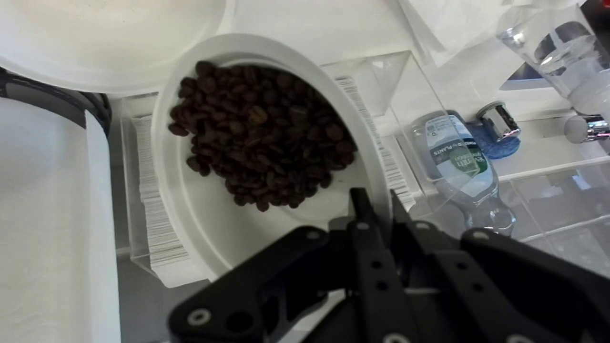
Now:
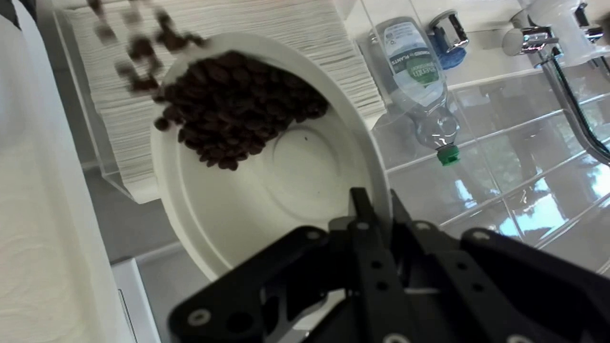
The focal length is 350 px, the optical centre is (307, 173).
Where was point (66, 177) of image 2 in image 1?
[95, 259]
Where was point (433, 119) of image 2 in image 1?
[484, 210]
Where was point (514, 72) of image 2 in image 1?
[584, 160]
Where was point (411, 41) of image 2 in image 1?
[454, 132]
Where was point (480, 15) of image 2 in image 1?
[535, 105]
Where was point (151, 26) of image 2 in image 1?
hidden
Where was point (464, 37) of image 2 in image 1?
[514, 126]
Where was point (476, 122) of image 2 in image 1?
[543, 214]
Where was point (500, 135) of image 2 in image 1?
[577, 228]
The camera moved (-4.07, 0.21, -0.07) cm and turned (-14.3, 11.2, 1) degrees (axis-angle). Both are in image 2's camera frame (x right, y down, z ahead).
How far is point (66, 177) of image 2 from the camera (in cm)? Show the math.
Match in image 1: (95, 259)
Lens distortion: small
Without the rotation = (95, 259) rotated by (14.3, -11.2, -1) degrees = (-2, 181)
Parallax in x = -2 - 66 = -68 px
Pixels from centre = -2 - 307 = -309 px
Depth = (focal length · move right - pixels from centre · move ahead) / parallax = (350 · (-4.07) - (-309) · (-0.07)) / (-68) = (-1424.5 - 21.63) / (-68) = -1446.13 / (-68) = 21.3 cm
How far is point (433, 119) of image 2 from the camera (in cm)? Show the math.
Match in image 1: (484, 210)
Lens distortion: small
Without the rotation = (484, 210) rotated by (14.3, -11.2, -1) degrees = (405, 120)
Parallax in x = 405 - 433 = -28 px
Pixels from centre = 405 - 307 = 98 px
Depth = (focal length · move right - pixels from centre · move ahead) / parallax = (350 · (-4.07) - 98 · (-0.07)) / (-28) = (-1424.5 - (-6.86)) / (-28) = -1417.64 / (-28) = 50.6 cm
